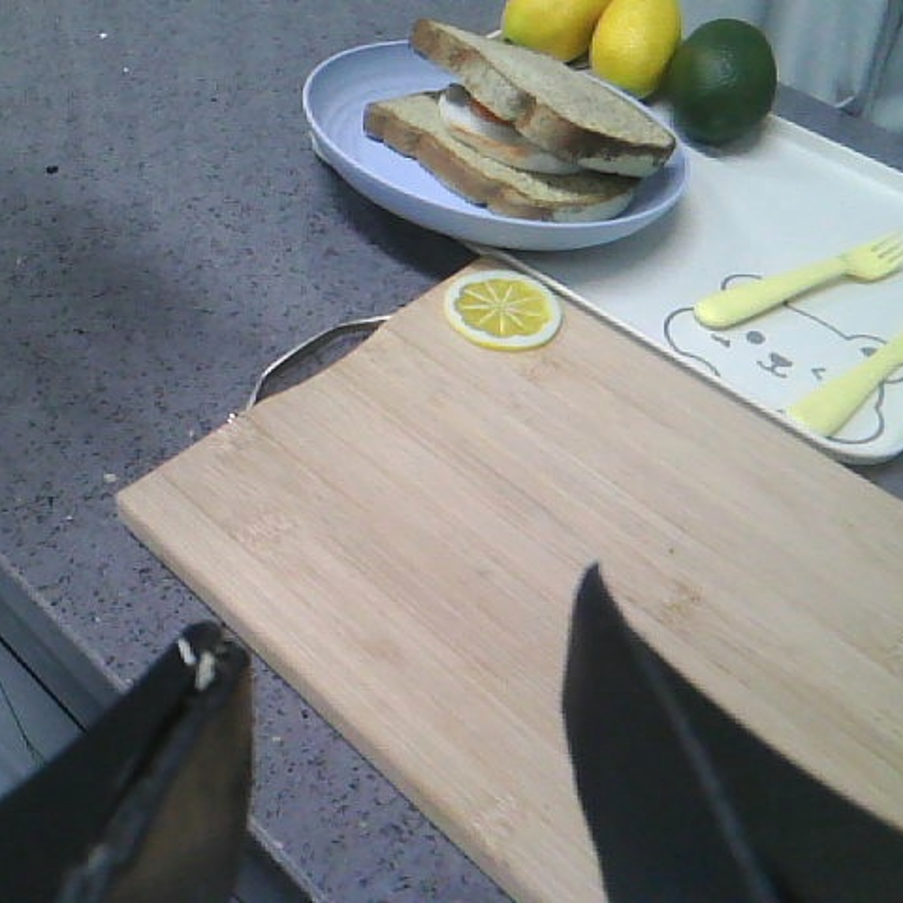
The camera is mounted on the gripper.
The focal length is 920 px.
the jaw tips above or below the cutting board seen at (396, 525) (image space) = Below
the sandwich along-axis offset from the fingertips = 17.0 inches
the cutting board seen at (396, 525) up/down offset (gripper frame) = 3.7 inches down
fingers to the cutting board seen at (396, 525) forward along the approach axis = 9.1 inches
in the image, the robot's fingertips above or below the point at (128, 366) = Below
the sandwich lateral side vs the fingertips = Right
